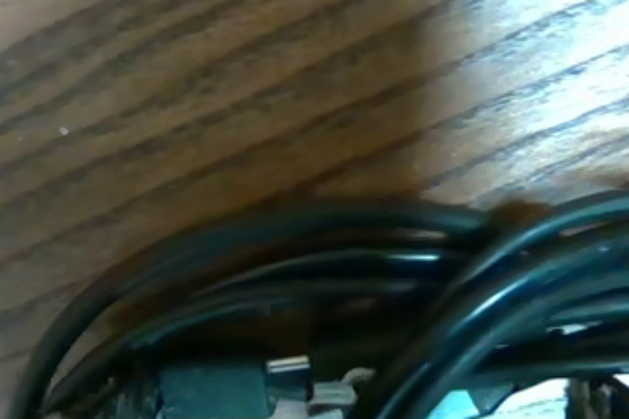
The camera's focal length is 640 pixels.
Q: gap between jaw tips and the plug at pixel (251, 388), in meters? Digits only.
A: 0.017
